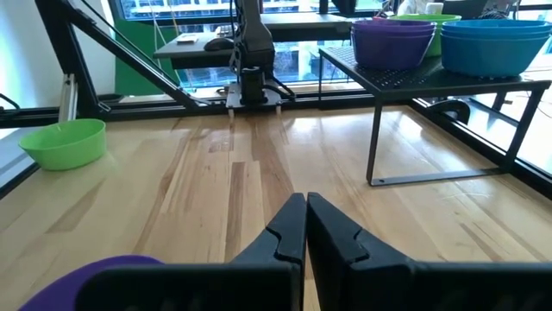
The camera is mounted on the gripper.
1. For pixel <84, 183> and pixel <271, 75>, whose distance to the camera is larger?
Pixel <271, 75>
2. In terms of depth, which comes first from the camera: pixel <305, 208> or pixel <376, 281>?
Pixel <376, 281>
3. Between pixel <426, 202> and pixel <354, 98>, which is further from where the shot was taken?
Pixel <354, 98>
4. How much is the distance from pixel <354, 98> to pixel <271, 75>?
20.4 cm
